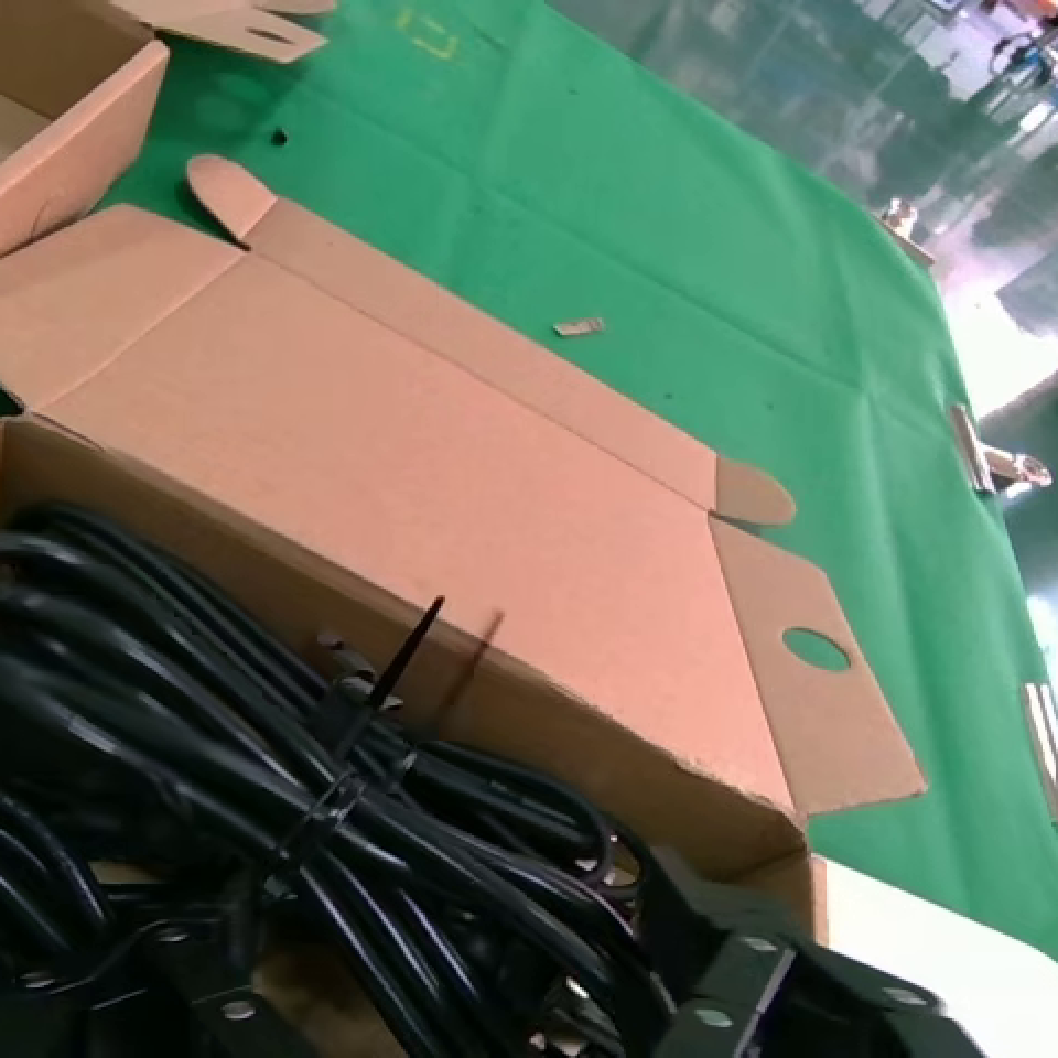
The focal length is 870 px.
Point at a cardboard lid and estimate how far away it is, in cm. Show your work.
Pixel: (411, 461)
Endpoints: (41, 242), (884, 703)
Apparent size = √((884 - 41)² + (703 - 242)²) = 961 px
Physical size ≈ 31.9 cm
Depth = focal length × physical size / apparent size = 870 × 31.9 / 961 = 28.9 cm
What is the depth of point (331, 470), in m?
0.259
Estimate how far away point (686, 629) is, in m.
0.292
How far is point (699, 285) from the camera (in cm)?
51.4
